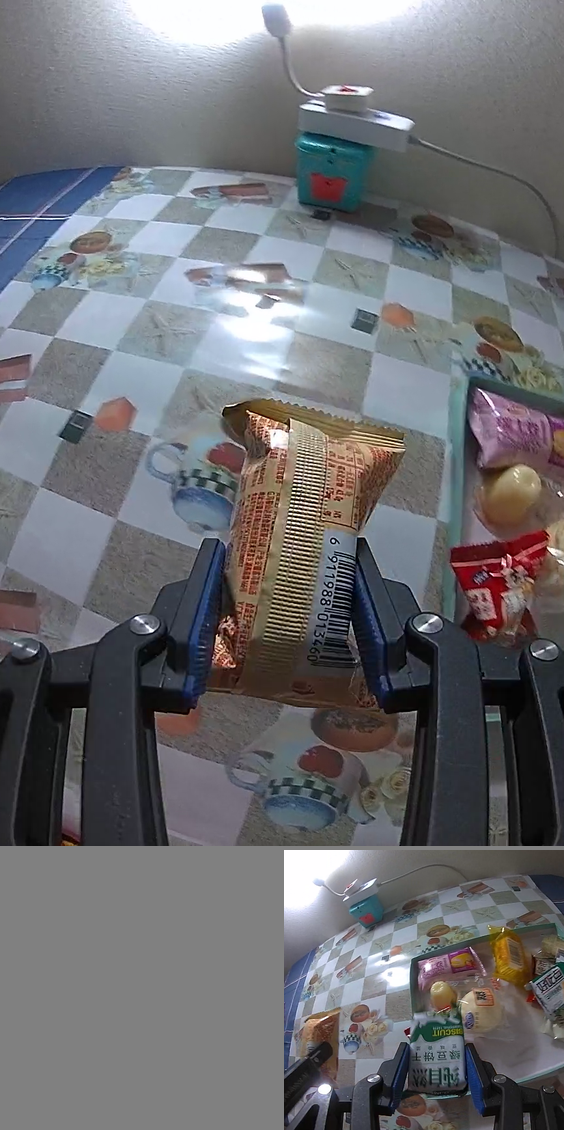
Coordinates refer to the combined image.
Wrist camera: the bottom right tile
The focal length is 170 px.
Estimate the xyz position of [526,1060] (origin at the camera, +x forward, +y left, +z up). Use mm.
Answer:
(180, -137, -93)

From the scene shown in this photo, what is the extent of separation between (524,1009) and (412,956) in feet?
0.789

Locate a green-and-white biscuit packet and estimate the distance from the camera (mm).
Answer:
(437, 1053), 104 mm

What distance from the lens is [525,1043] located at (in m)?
0.191

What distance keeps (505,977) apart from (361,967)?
0.328 m

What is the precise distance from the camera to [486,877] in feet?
1.357

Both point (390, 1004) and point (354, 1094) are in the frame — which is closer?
point (354, 1094)

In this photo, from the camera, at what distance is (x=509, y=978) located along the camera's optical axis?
0.211 m

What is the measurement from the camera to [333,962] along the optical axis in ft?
1.565

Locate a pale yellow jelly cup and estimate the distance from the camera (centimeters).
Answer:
(443,995), 23.9 centimeters

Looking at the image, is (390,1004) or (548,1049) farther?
(390,1004)

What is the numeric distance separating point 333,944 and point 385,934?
255 mm

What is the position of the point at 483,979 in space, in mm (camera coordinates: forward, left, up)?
(226, -84, 16)

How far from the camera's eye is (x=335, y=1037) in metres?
0.181

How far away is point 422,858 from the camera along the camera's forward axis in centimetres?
37.1

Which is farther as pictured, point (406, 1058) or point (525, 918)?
point (525, 918)

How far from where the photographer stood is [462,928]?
337 millimetres

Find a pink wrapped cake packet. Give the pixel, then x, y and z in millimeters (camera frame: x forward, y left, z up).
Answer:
(448, 967), at (254, -37, 34)

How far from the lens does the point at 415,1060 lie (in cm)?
10.5

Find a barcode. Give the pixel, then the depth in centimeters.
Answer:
(515, 953), 20.8 centimeters

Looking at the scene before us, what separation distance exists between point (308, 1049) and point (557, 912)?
520mm
